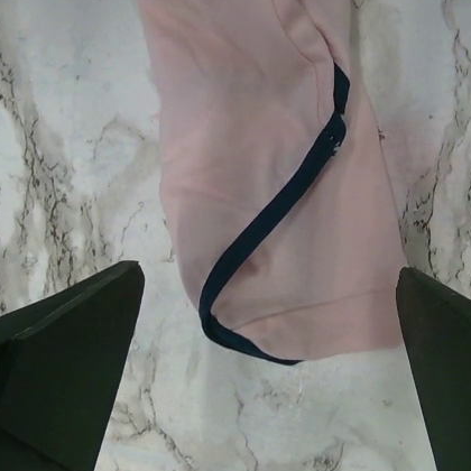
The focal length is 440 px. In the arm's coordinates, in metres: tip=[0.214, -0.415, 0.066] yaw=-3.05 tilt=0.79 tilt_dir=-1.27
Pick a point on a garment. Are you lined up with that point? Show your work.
Garment: at (278, 206)
Going straight down, the gripper lands at: (283, 262)
Gap right in the image ≈ -0.001 m
Gap up in the image ≈ 0.022 m
Image right, in the arm's axes = (cos(yaw), sin(yaw)) = (cos(-3.05), sin(-3.05)) = (-0.996, -0.091)
Image up, in the arm's axes = (-sin(yaw), cos(yaw)) = (0.091, -0.996)
Move = gap right * image right + gap up * image up = -0.001 * (-0.996, -0.091) + 0.022 * (0.091, -0.996) = (0.003, -0.022) m
Target = tip + move = (0.214, -0.415) + (0.003, -0.022) = (0.217, -0.437) m
Length of the move = sqrt(0.003^2 + (-0.022)^2) = 0.022 m
Lined up (within 0.02 m)? 0.022 >= 0.02, so no
